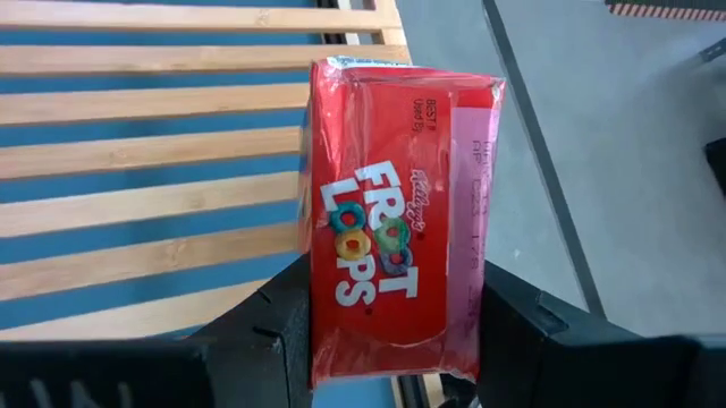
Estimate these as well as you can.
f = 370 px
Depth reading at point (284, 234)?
Roughly 19.2 centimeters

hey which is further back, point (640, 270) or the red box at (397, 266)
Point (640, 270)

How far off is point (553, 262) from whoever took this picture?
Roughly 143.4 centimeters

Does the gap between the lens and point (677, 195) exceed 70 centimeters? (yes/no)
Yes

